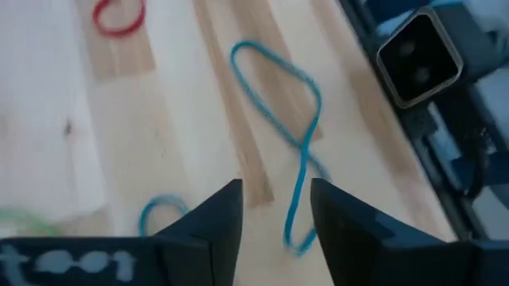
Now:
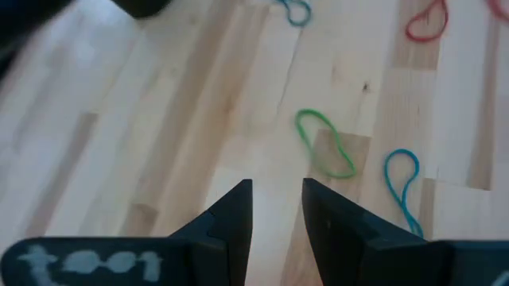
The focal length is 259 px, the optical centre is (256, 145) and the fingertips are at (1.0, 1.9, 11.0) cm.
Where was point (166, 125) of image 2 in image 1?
out of view
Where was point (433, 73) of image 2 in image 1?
[153, 75]
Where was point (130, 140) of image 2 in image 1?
out of view
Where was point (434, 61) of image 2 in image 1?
[149, 58]
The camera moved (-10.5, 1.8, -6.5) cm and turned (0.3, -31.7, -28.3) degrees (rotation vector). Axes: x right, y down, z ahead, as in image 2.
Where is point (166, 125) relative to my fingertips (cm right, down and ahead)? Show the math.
Same point in image 1: out of view, so can't triangulate
Estimated depth ~ 28.9 cm
Right of the camera = (x - centre x) * depth / focal length = (166 - 256) * 28.9 / 259 = -10.0 cm
Down from the camera = (y - centre y) * depth / focal length = (125 - 145) * 28.9 / 259 = -2.2 cm
Offset = (right, down, depth) - fingertips = (-10.0, -2.2, 28.9) - (1.0, 1.9, 11.0) = (-11.0, -4.1, 17.9) cm
Would closing now pinch that exact spot? no
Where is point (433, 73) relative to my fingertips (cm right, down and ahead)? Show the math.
Same point in image 1: (153, 75)
Lens distortion: small
With the camera's turn undone = (153, 75) rotated by (-0.3, 31.7, 28.3) degrees = (340, 73)
Shift in x = 340 - 433 = -93 px
Pixels from centre = 340 - 256 = 84 px
Depth = (focal length * move right - pixels from centre * move ahead) / shift = (259 * (-10.5) - 84 * (-6.5)) / (-93) = (-2719.5 - (-546)) / (-93) = -2173.5 / (-93) = 23.4 cm
Right of the camera ~ 16.3 cm
Down from the camera ~ -6.6 cm
Offset = (right, down, depth) - fingertips = (16.3, -6.6, 23.4) - (1.0, 1.9, 11.0) = (15.3, -8.5, 12.4) cm
Would closing now pinch that exact spot? no
